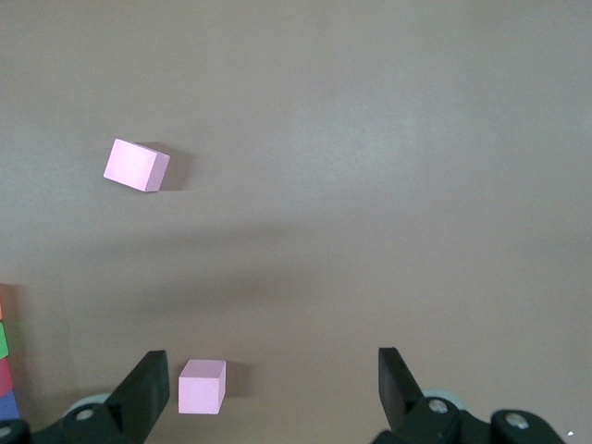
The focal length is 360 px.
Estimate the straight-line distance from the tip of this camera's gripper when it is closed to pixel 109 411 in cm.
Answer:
7.2

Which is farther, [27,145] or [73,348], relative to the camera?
[73,348]

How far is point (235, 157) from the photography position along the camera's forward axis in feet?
1.87

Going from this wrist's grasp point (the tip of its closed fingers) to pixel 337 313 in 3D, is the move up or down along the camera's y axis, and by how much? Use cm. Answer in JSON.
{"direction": "down", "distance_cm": 9.0}

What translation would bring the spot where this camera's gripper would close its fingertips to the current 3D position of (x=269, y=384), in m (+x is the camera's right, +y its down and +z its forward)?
(-0.038, 0.216, 0.447)

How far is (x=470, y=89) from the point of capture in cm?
55.9

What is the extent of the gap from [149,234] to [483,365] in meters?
0.60

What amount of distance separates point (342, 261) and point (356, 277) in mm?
36

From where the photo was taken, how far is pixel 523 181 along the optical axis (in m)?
0.57

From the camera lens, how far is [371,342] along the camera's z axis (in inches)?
23.77

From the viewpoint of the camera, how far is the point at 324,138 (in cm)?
56.7

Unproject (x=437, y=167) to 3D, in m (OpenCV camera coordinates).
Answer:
(0.223, -0.089, 0.572)

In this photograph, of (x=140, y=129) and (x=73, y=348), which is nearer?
(x=140, y=129)

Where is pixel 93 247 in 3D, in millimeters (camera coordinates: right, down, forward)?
(-335, 39, 584)

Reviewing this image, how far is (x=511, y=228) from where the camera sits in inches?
22.97

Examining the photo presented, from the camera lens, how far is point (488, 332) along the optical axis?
0.60 metres

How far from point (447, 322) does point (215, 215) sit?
0.42 metres

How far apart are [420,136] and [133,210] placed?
47.5cm

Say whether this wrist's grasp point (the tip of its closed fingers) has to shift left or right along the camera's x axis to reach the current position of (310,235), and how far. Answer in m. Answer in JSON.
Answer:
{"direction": "right", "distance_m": 0.031}

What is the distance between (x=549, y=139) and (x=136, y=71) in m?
0.66

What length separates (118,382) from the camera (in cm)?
60.8

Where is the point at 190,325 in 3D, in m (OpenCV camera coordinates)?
(-0.181, 0.171, 0.599)

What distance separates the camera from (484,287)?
0.59 metres

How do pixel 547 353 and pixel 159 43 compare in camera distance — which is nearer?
pixel 159 43

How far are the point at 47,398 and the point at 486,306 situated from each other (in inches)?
30.06
